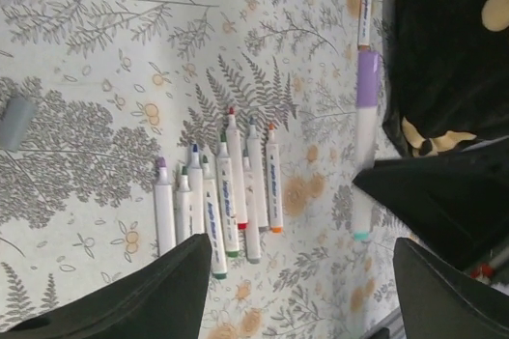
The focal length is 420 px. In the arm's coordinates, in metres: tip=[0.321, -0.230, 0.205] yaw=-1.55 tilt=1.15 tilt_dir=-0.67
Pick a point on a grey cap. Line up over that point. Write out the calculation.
Grey cap: at (19, 113)
Spot straight below the gripper: (54, 203)
Gap right in the image ≈ -0.020 m
Gap up in the image ≈ 0.054 m
Image right, in the arm's axes = (cos(yaw), sin(yaw)) = (cos(-1.55), sin(-1.55)) = (0.021, -1.000)
Image up, in the arm's axes = (-sin(yaw), cos(yaw)) = (1.000, 0.021)
Move = gap right × image right + gap up × image up = -0.020 × (0.021, -1.000) + 0.054 × (1.000, 0.021) = (0.054, 0.021) m
New position = tip + move = (0.321, -0.230) + (0.054, 0.021) = (0.375, -0.209) m
Distance to move = √(0.054² + 0.021²) = 0.058 m
Lined up before moving (within 0.02 m)? 0.058 ≥ 0.02, so no
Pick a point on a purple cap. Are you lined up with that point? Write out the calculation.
Purple cap: at (369, 57)
Spot straight below the gripper: (54, 203)
Gap right in the image ≈ 0.093 m
Gap up in the image ≈ 0.085 m
Image right, in the arm's axes = (cos(yaw), sin(yaw)) = (cos(-1.55), sin(-1.55)) = (0.021, -1.000)
Image up, in the arm's axes = (-sin(yaw), cos(yaw)) = (1.000, 0.021)
Move = gap right × image right + gap up × image up = 0.093 × (0.021, -1.000) + 0.085 × (1.000, 0.021) = (0.087, -0.091) m
New position = tip + move = (0.321, -0.230) + (0.087, -0.091) = (0.408, -0.321) m
Distance to move = √(0.087² + (-0.091)²) = 0.126 m
Lined up (within 0.02 m)? 0.126 ≥ 0.02, so no
